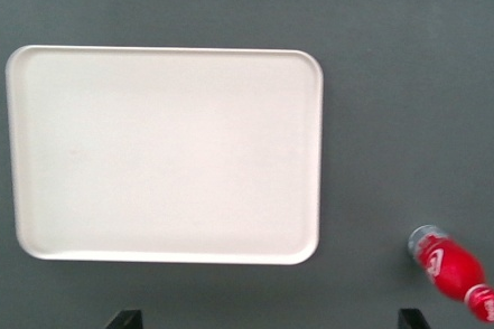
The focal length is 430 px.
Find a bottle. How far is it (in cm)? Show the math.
Position in the image: (453, 269)
Opposite edges: (442, 291), (472, 255)
Span in pixels = √((472 − 442)² + (291 − 255)²) = 47 px
Physical span ≈ 4.8 cm
Depth = focal length × physical span / span in pixels = 430 × 4.8 / 47 = 43.9 cm
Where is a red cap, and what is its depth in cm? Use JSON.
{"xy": [485, 302], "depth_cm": 36.8}
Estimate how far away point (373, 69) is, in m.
0.528
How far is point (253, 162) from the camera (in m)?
0.541
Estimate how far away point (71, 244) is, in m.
0.549
